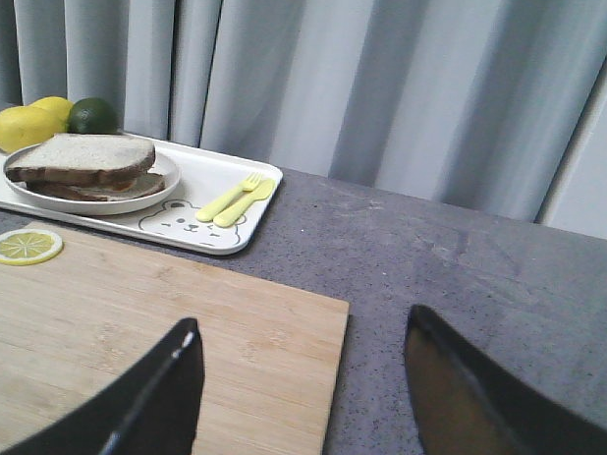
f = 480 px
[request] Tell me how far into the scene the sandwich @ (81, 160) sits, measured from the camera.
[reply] 536 millimetres
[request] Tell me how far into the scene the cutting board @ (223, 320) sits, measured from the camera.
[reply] 401 millimetres
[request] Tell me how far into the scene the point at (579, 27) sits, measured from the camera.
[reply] 631 millimetres
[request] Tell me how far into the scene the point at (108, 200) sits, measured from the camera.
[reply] 535 millimetres
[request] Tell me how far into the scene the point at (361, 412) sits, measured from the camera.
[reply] 364 millimetres
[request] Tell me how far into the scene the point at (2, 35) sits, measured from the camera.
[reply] 798 millimetres
